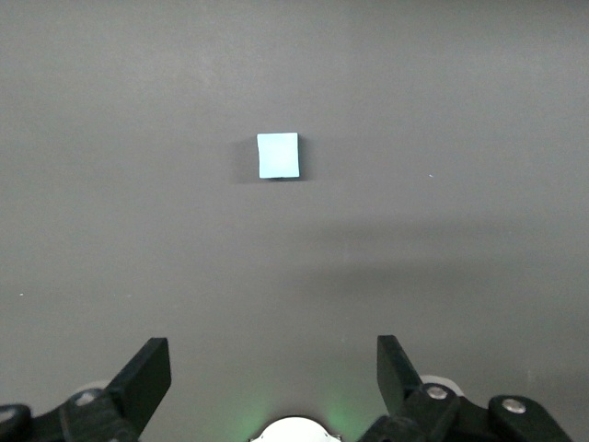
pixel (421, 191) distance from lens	0.57 metres
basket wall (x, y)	not in the image
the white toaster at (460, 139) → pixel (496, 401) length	not in this picture
